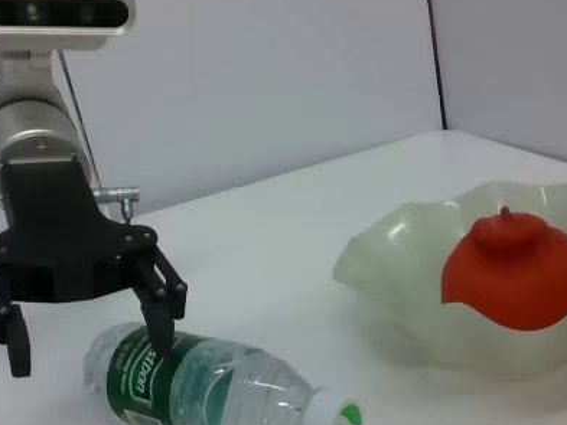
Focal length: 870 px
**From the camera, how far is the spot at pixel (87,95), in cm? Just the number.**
92.6

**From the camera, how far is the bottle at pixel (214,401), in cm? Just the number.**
45.5

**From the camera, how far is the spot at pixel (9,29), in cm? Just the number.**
41.4

